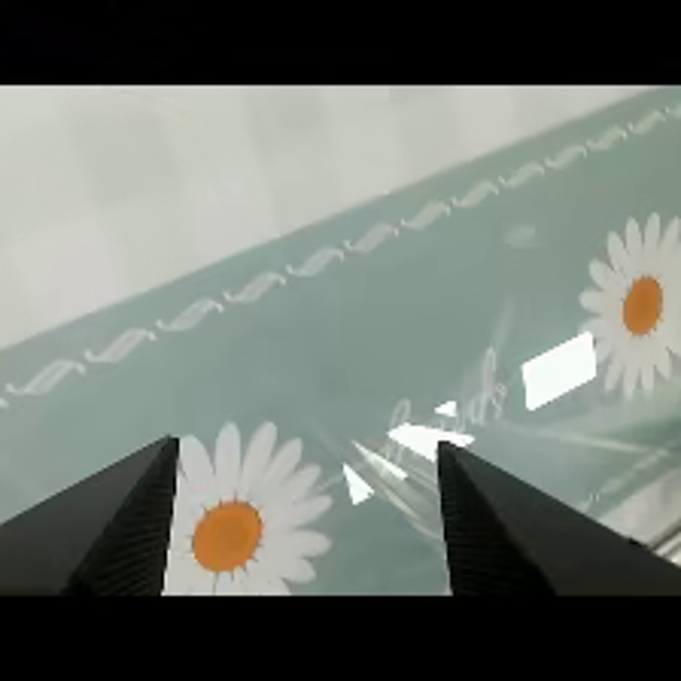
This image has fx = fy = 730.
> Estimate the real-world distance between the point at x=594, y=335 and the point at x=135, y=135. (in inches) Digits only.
12.2
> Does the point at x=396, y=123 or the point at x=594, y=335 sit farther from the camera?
point at x=594, y=335
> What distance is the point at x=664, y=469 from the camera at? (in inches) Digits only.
20.7
